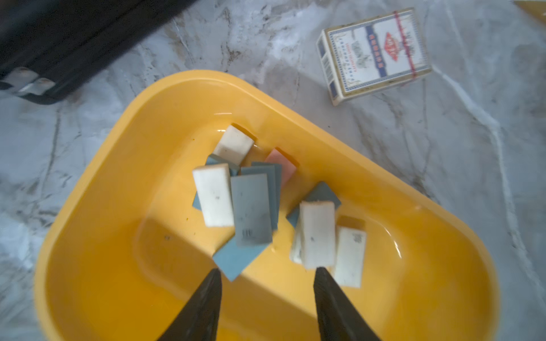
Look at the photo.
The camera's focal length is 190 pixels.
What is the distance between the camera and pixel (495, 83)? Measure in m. 0.194 m
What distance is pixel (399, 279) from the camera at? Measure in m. 0.168 m
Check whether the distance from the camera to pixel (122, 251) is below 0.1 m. No
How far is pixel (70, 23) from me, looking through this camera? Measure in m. 0.123 m
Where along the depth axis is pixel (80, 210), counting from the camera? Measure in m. 0.102 m
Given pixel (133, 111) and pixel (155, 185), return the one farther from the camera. Pixel (155, 185)
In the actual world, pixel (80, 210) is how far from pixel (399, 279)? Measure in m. 0.235 m
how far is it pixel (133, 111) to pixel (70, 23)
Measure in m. 0.083 m
